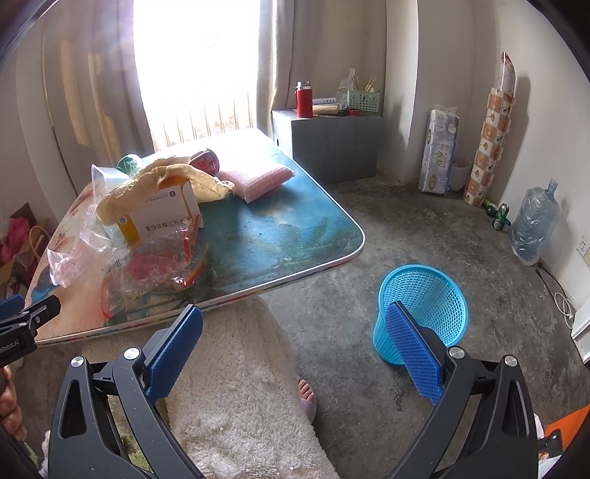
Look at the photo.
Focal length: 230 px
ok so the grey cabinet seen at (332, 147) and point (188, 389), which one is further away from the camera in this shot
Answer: grey cabinet seen at (332, 147)
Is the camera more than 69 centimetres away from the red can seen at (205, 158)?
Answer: Nope
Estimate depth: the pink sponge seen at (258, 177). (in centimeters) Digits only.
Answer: 31.4
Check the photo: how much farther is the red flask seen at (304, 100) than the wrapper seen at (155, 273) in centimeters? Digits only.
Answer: 76.3
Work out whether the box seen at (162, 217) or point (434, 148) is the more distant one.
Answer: point (434, 148)
